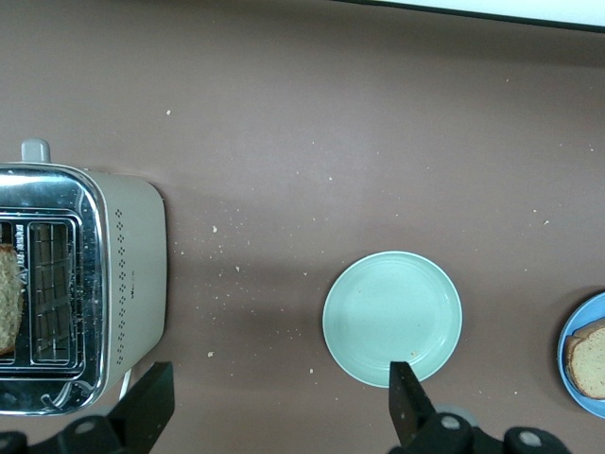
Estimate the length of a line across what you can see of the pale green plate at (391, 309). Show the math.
Real size ≈ 19.9 cm
Opposite edges: (323, 331), (460, 305)
Size in pixels = √((460 - 323)² + (331 - 305)²) = 139 px
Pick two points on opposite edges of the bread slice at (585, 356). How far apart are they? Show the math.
Real size ≈ 9.7 cm
Opposite edges: (585, 326), (585, 394)
Size in pixels = 394 - 326 = 68 px
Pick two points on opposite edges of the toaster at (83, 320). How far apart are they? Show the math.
Real size ≈ 23.5 cm
Opposite edges: (83, 169), (83, 407)
Size in pixels = 407 - 169 = 238 px
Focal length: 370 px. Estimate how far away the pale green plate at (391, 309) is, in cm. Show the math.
Depth = focal length · real size / size in pixels = 370 · 19.9 / 139 = 53.0 cm
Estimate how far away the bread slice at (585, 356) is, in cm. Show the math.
Depth = focal length · real size / size in pixels = 370 · 9.7 / 68 = 52.8 cm
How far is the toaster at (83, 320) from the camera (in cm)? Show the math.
Depth = focal length · real size / size in pixels = 370 · 23.5 / 238 = 36.5 cm
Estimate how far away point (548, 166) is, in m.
0.530
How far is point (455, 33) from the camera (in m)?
0.517
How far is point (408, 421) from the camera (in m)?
0.120
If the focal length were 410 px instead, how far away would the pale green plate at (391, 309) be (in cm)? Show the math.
Depth = focal length · real size / size in pixels = 410 · 19.9 / 139 = 58.7 cm
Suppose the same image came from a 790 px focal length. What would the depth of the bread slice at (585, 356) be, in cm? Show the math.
Depth = focal length · real size / size in pixels = 790 · 9.7 / 68 = 112.7 cm
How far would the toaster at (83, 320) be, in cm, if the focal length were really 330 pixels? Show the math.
Depth = focal length · real size / size in pixels = 330 · 23.5 / 238 = 32.6 cm
